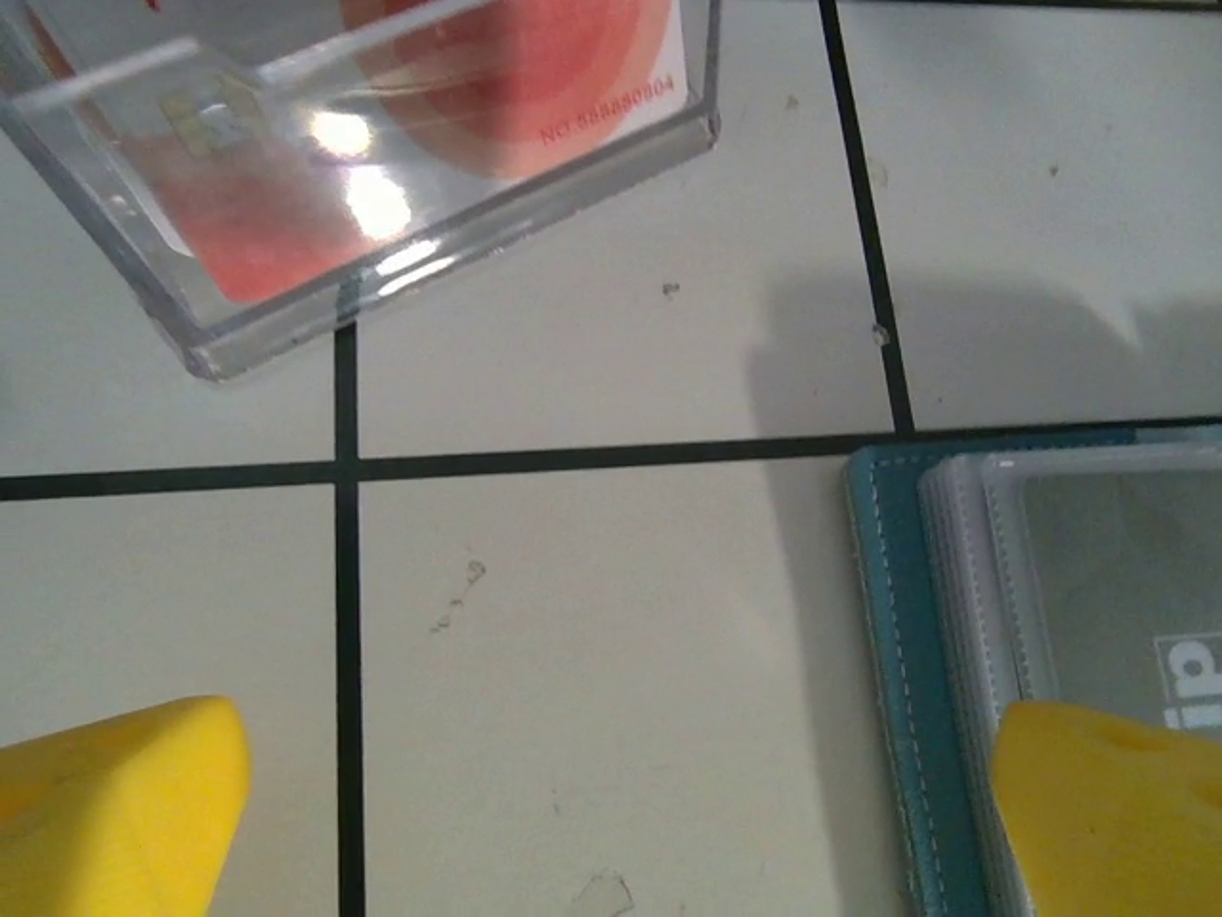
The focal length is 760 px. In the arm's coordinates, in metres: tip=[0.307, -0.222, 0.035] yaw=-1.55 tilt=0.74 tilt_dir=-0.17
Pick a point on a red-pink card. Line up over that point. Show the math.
Red-pink card: at (497, 77)
Going straight down, the gripper lands at: (588, 721)
Gap right in the picture: about -0.019 m
Gap up in the picture: about 0.096 m
Picture right, in the arm's axes = (cos(yaw), sin(yaw)) = (cos(-1.55), sin(-1.55)) = (0.021, -1.000)
Picture up, in the arm's axes = (-sin(yaw), cos(yaw)) = (1.000, 0.021)
Move = gap right * picture right + gap up * picture up = -0.019 * (0.021, -1.000) + 0.096 * (1.000, 0.021) = (0.096, 0.021) m
New position = tip + move = (0.307, -0.222) + (0.096, 0.021) = (0.403, -0.201) m
Length of the move = sqrt(0.096^2 + 0.021^2) = 0.098 m
Already lined up (within 0.02 m)? 0.098 >= 0.02, so no
